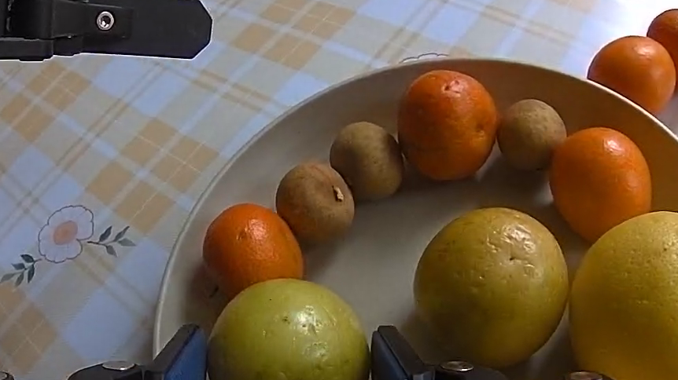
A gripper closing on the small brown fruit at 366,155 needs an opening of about 23 mm.
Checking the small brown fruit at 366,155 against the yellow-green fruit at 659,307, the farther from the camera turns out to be the small brown fruit.
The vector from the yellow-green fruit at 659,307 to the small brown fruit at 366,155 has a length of 112 mm.
